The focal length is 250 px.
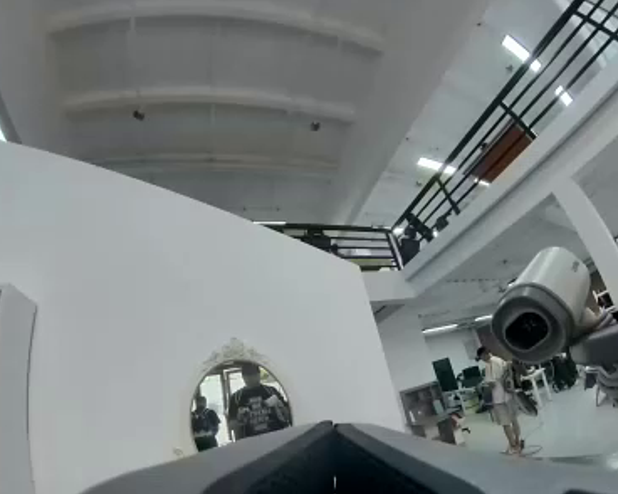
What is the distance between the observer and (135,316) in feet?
3.470

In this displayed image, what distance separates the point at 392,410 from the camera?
110.7 cm

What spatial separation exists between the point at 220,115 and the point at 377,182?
3237mm

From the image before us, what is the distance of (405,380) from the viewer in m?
3.546

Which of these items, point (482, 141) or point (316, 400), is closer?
point (316, 400)

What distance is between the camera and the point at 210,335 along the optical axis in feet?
3.610

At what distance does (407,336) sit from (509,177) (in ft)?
9.762

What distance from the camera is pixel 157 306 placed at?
3.655 feet

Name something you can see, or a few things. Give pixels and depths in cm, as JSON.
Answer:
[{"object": "hair dryer", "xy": [541, 316], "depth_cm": 15.5}]

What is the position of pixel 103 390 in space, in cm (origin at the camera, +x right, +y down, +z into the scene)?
(-91.5, 57.2, 82.2)

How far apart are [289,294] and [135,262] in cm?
85.3

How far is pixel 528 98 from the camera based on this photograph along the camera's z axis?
2848 mm

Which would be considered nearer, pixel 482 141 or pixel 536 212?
pixel 536 212

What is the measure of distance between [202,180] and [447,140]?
17.684ft

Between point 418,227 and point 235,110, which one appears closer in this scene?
point 418,227

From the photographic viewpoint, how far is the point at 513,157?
2474 mm

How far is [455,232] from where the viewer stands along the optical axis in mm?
2985

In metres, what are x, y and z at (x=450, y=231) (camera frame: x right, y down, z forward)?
(1.841, -0.264, 3.072)
